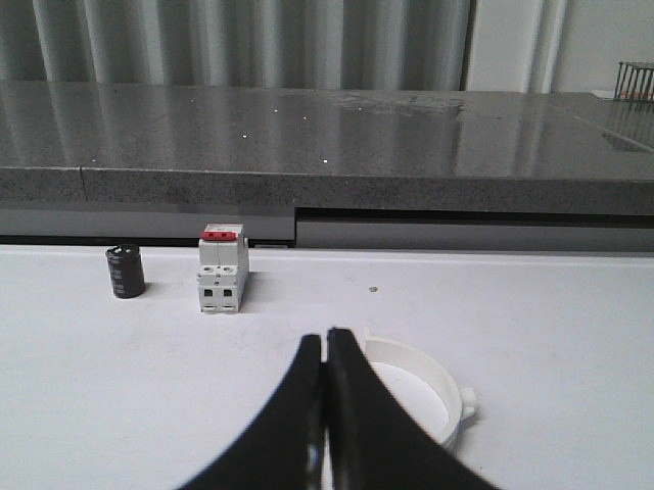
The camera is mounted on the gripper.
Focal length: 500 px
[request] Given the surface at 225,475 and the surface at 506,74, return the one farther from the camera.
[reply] the surface at 506,74
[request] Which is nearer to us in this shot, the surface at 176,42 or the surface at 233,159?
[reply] the surface at 233,159
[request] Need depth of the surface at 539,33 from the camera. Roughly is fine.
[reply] 104cm
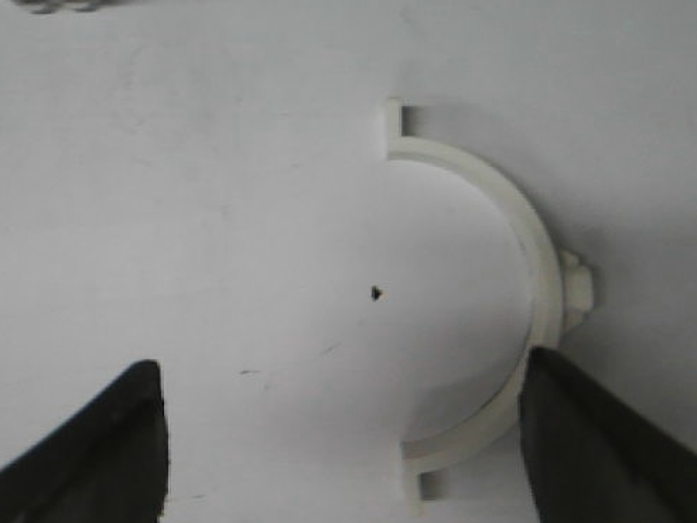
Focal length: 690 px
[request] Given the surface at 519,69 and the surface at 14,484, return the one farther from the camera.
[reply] the surface at 519,69
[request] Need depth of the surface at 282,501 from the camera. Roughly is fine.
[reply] 28cm
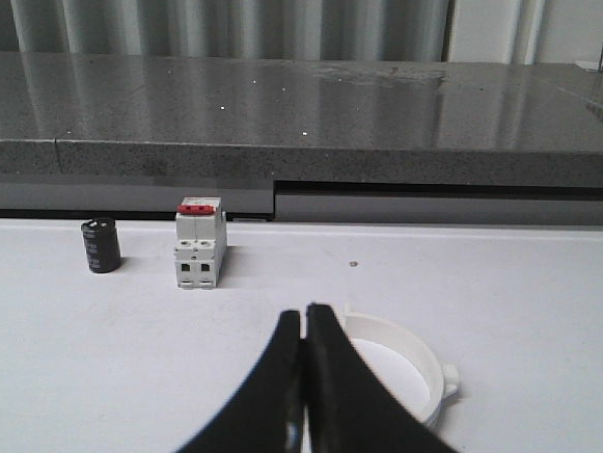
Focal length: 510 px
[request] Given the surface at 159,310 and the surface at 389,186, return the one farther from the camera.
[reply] the surface at 389,186
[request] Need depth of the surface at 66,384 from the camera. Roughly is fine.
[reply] 37cm
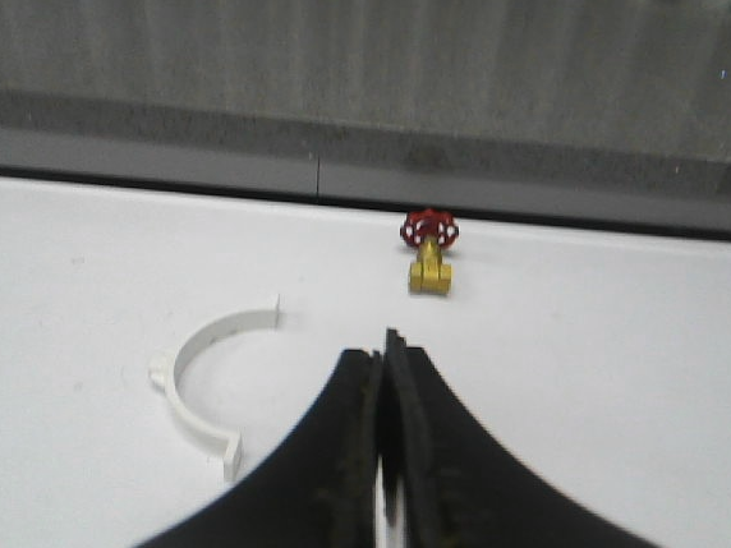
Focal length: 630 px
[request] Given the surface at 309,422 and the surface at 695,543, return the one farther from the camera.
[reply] the surface at 695,543
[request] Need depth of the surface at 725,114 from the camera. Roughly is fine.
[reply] 61cm
